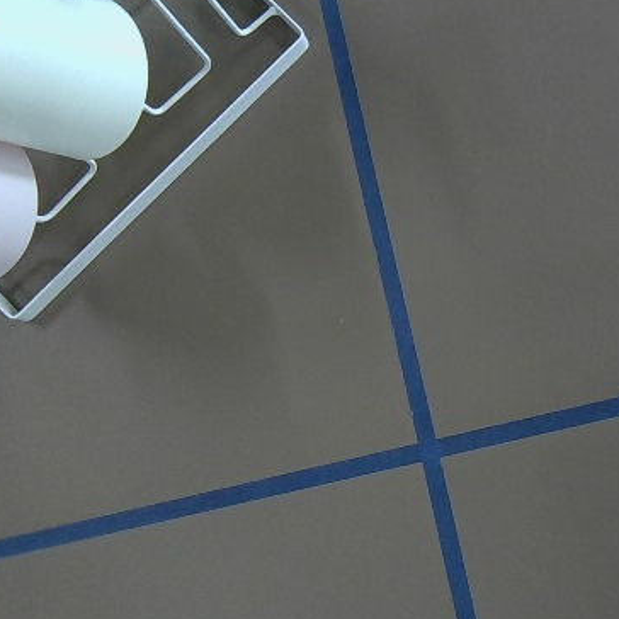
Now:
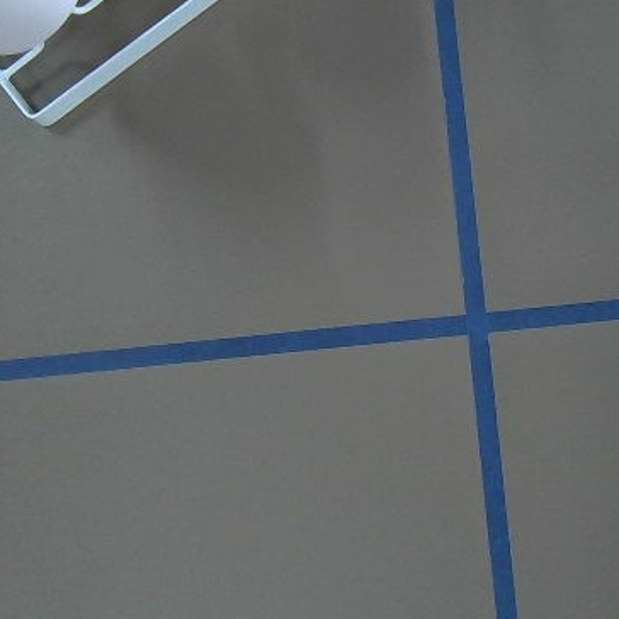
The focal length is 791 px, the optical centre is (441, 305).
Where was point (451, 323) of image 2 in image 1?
[405, 453]
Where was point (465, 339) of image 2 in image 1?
[420, 466]
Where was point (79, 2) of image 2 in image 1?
[41, 213]
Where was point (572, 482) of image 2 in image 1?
[534, 588]
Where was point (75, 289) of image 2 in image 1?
[68, 465]
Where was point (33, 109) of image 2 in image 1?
[15, 308]
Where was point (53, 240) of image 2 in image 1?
[44, 422]
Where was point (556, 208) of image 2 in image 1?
[488, 335]
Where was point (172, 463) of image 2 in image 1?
[170, 613]
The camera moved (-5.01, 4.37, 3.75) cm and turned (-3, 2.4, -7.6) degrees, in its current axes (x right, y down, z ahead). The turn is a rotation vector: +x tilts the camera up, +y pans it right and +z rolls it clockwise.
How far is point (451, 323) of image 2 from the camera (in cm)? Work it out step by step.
In image 1: (405, 453)
Lens distortion: small
With the camera's turn undone = (405, 453) rotated by (3, -2.4, 7.6) degrees = (356, 403)
Shift in x = 356 - 451 = -95 px
Pixels from centre = 356 - 441 = -85 px
Depth = (focal length × move right - pixels from centre × move ahead) / shift = (791 × (-5.01) - (-85) × 3.75) / (-95) = (-3962.91 - (-318.75)) / (-95) = -3644.16 / (-95) = 38.4 cm
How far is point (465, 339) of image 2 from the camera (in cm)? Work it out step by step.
In image 1: (420, 466)
Lens distortion: small
With the camera's turn undone = (420, 466) rotated by (3, -2.4, 7.6) degrees = (369, 417)
Shift in x = 369 - 465 = -96 px
Pixels from centre = 369 - 441 = -72 px
Depth = (focal length × move right - pixels from centre × move ahead) / shift = (791 × (-5.01) - (-72) × 3.75) / (-96) = (-3962.91 - (-270)) / (-96) = -3692.91 / (-96) = 38.5 cm
